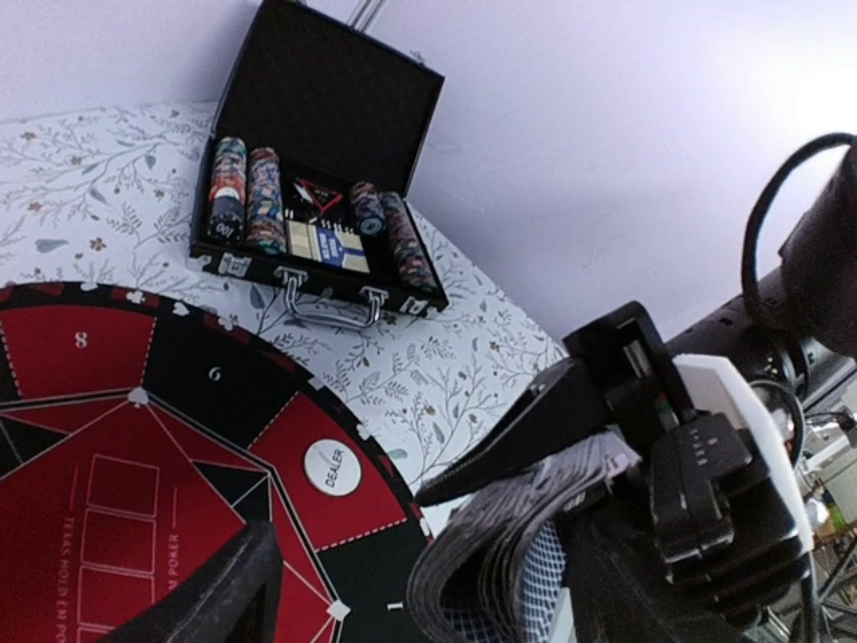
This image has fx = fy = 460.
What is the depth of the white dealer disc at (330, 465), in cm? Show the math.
Actual size: about 4.8 cm
Endpoints: (310, 446), (354, 489)
Size in pixels = sqrt((354 - 310)^2 + (489 - 446)^2) = 62 px
Distance = focal length * actual size / size in pixels = 460 * 4.8 / 62 = 35.6 cm
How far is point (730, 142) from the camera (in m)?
0.525
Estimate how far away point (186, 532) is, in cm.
23.9
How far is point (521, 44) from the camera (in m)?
0.614
